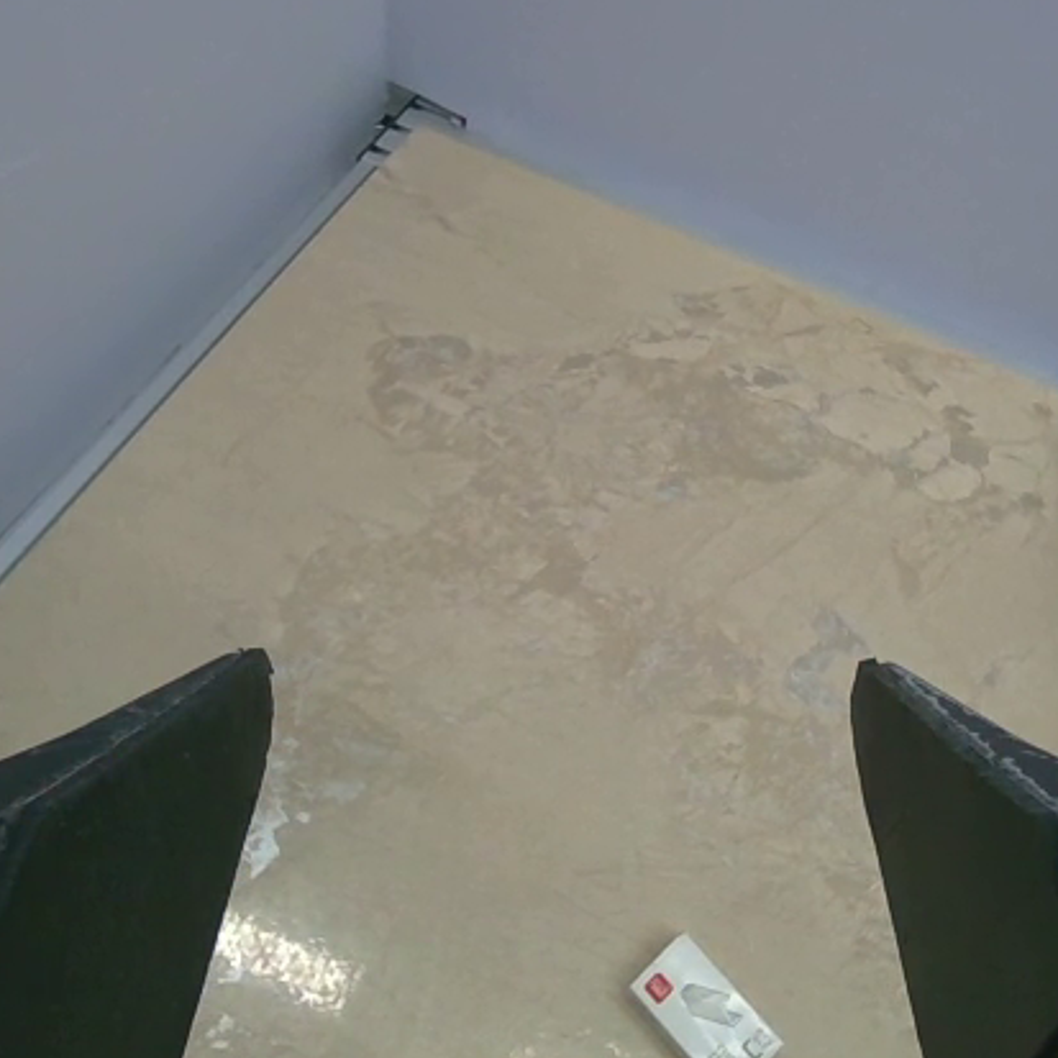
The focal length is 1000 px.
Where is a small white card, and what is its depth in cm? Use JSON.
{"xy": [682, 987], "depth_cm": 37.0}
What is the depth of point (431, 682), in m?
0.436
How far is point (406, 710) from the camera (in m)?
0.427
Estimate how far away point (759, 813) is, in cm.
43.4
